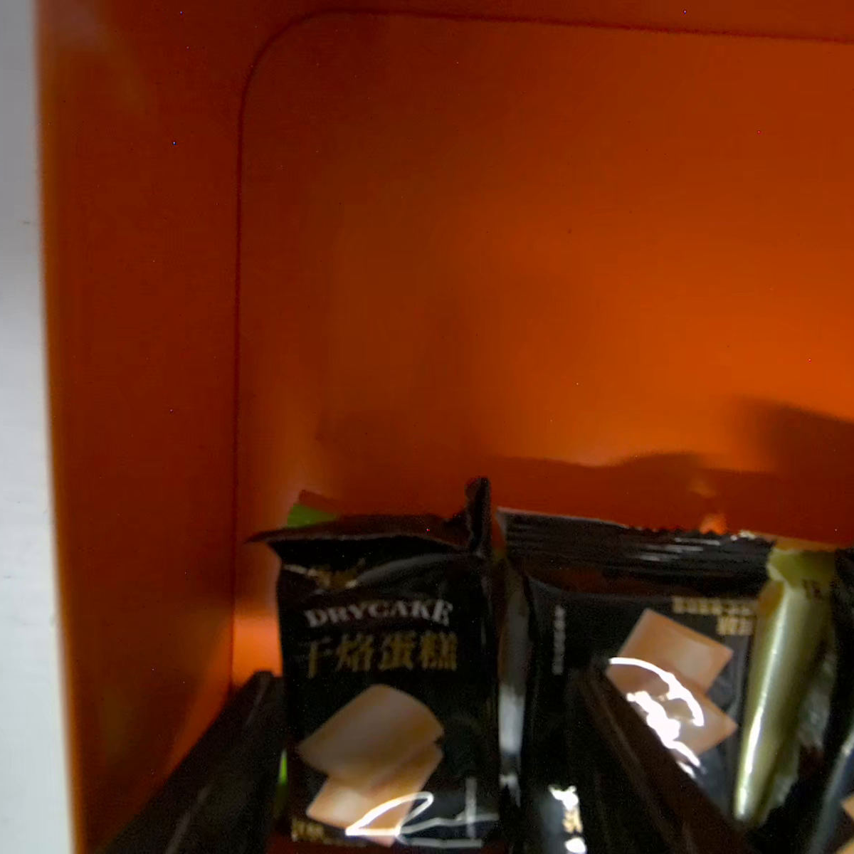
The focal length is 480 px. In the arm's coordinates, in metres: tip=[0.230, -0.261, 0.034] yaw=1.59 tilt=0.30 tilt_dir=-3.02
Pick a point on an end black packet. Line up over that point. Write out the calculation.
End black packet: pixel (388, 665)
Spot straight below the gripper: (429, 689)
Error right in the image ≈ -0.008 m
Error up in the image ≈ 0.006 m
Image right, in the arm's axes = (cos(yaw), sin(yaw)) = (cos(1.59), sin(1.59)) = (-0.019, 1.000)
Image up, in the arm's axes = (-sin(yaw), cos(yaw)) = (-1.000, -0.019)
Move = error right × image right + error up × image up = -0.008 × (-0.019, 1.000) + 0.006 × (-1.000, -0.019) = (-0.006, -0.008) m
New position = tip + move = (0.230, -0.261) + (-0.006, -0.008) = (0.224, -0.269) m
Length of the move = √((-0.006)² + (-0.008)²) = 0.010 m
Lined up already (within 0.02 m)? 0.010 < 0.02, so yes
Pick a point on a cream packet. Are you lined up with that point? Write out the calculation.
Cream packet: pixel (786, 665)
Spot straight below the gripper: (429, 689)
Error right in the image ≈ 0.066 m
Error up in the image ≈ 0.008 m
Image right, in the arm's axes = (cos(yaw), sin(yaw)) = (cos(1.59), sin(1.59)) = (-0.019, 1.000)
Image up, in the arm's axes = (-sin(yaw), cos(yaw)) = (-1.000, -0.019)
Move = error right × image right + error up × image up = 0.066 × (-0.019, 1.000) + 0.008 × (-1.000, -0.019) = (-0.009, 0.066) m
New position = tip + move = (0.230, -0.261) + (-0.009, 0.066) = (0.221, -0.195) m
Length of the move = √((-0.009)² + 0.066²) = 0.067 m
Lined up (within 0.02 m)? 0.067 ≥ 0.02, so no
